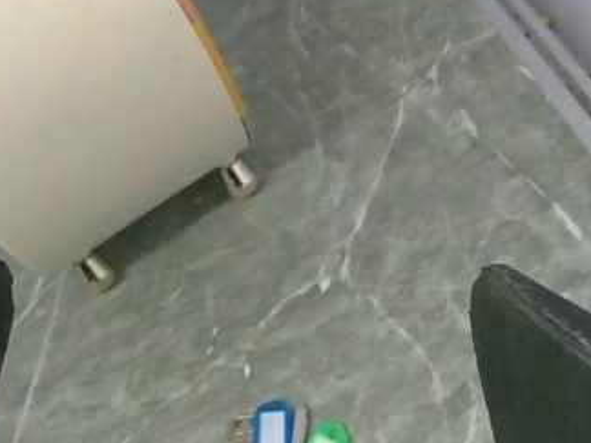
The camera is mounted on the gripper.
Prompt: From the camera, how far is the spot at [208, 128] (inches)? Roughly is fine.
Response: About 19 inches

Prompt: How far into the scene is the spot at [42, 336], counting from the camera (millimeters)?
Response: About 565 millimeters

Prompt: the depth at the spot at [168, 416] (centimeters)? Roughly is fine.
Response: About 50 centimeters

